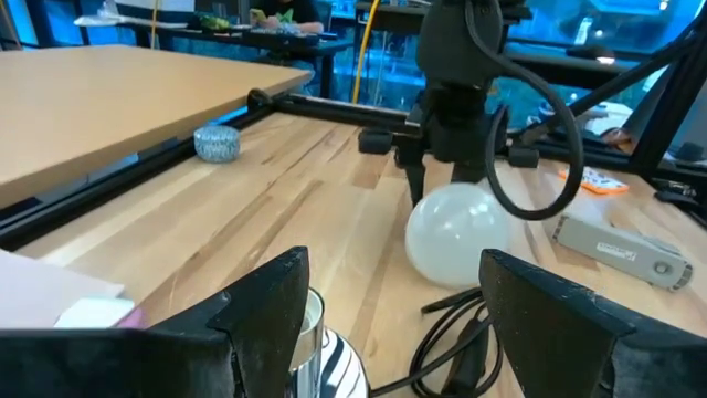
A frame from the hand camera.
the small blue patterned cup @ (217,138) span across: 62 millimetres
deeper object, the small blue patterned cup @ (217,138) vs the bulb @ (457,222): the small blue patterned cup
